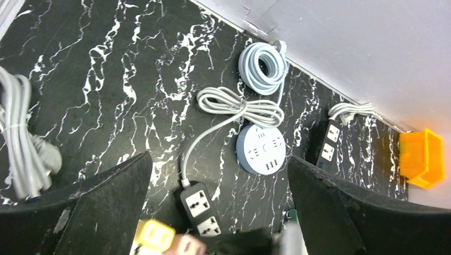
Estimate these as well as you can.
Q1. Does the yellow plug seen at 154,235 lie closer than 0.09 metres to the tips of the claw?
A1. no

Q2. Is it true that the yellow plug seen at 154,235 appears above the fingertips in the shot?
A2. no

